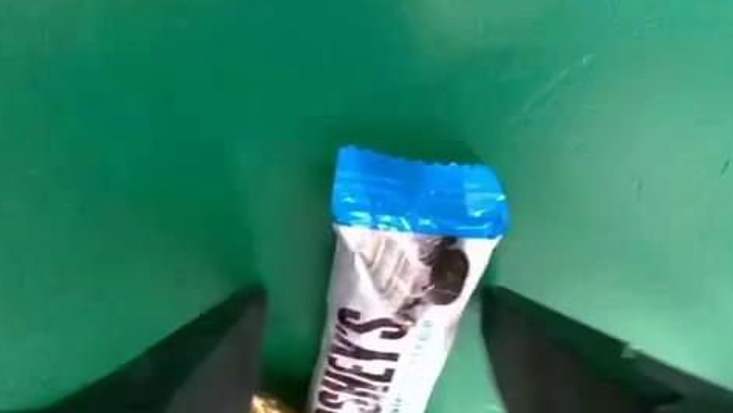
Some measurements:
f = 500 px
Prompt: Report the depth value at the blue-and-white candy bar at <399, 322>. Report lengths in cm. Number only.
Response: 9.5

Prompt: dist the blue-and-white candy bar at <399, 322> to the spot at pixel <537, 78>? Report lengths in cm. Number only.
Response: 5.0

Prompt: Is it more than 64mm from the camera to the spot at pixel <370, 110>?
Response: yep

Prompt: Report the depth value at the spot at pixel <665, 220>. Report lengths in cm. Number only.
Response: 10.8

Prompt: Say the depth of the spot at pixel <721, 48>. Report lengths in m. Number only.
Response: 0.091

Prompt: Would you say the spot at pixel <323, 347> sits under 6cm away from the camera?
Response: nope

